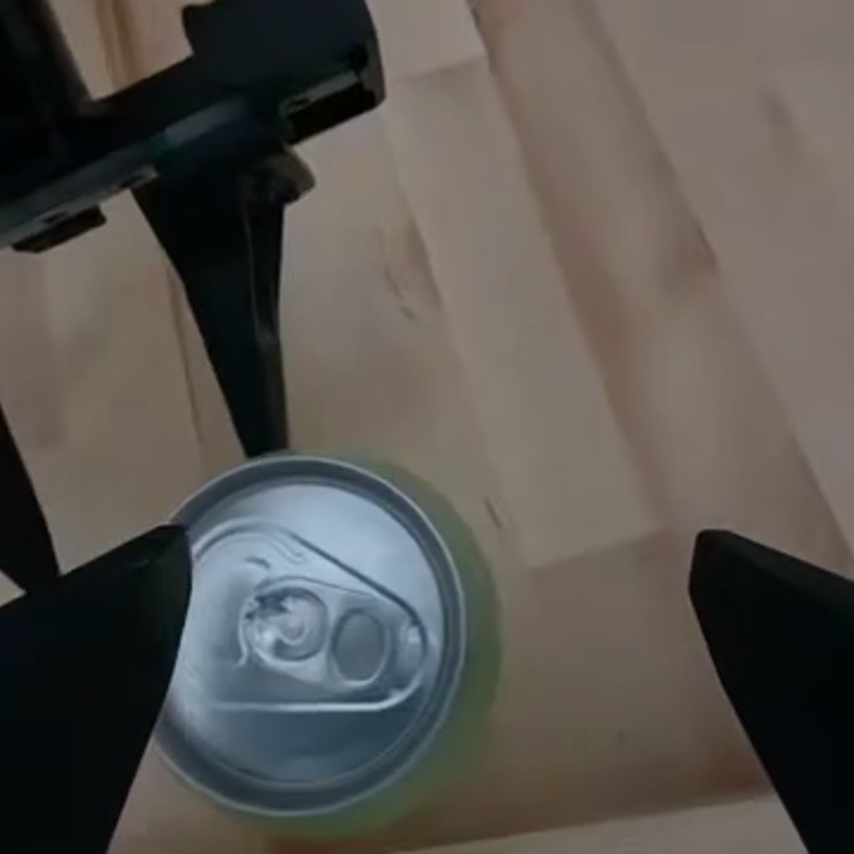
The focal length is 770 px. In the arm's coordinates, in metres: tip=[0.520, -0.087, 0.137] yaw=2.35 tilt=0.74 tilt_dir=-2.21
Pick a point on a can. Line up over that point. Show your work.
Can: pixel (340, 644)
Going straight down, the gripper lands at: (454, 576)
Gap right in the picture ≈ -0.017 m
Gap up in the picture ≈ -0.009 m
Picture right, in the arm's axes = (cos(yaw), sin(yaw)) = (cos(2.35), sin(2.35)) = (-0.703, 0.711)
Picture up, in the arm's axes = (-sin(yaw), cos(yaw)) = (-0.711, -0.703)
Move = gap right × picture right + gap up × picture up = -0.017 × (-0.703, 0.711) + (-0.009) × (-0.711, -0.703) = (0.018, -0.006) m
New position = tip + move = (0.520, -0.087) + (0.018, -0.006) = (0.538, -0.093) m
Distance to move = √(0.018² + (-0.006)²) = 0.019 m
Lined up before the move (within 0.02 m)? 0.019 < 0.02, so yes
